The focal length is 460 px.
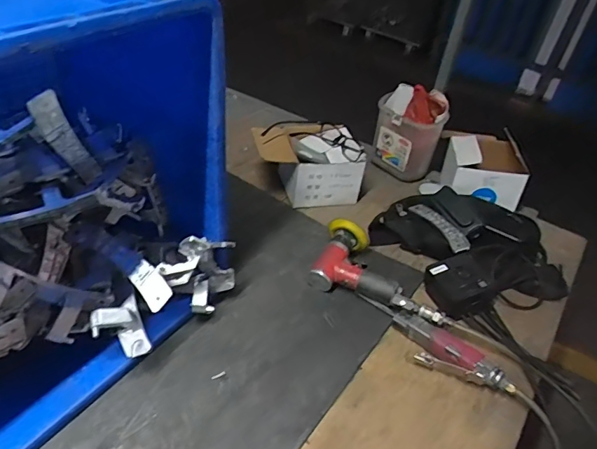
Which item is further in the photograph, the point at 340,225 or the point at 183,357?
the point at 340,225

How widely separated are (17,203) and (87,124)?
14.8 centimetres

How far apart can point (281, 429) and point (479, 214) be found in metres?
0.483

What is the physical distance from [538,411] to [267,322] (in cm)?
35.8

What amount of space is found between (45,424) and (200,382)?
0.565 feet

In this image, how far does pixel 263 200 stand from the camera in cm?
84.8

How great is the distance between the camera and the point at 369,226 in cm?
83.5

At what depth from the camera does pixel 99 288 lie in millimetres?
527

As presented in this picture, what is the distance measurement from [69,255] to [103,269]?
0.049 m

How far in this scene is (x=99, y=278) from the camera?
21.66 inches

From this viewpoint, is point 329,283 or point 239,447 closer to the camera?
point 239,447

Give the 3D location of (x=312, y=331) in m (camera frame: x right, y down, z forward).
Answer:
(0.019, 0.150, 0.641)

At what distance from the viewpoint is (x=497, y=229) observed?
766 millimetres

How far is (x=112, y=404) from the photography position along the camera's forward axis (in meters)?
0.537

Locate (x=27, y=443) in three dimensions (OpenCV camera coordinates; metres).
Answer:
(-0.286, 0.230, 0.482)

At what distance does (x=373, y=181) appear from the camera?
103.1 cm

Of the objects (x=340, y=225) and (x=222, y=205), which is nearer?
(x=222, y=205)

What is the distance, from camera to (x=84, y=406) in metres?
0.520

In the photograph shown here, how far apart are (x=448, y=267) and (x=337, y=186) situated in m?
0.270

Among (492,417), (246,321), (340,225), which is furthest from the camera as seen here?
(340,225)

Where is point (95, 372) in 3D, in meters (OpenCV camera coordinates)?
(-0.242, 0.177, 0.545)

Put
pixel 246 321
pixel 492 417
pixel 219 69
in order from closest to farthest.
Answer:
pixel 219 69 < pixel 492 417 < pixel 246 321

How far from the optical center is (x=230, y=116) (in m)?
1.216
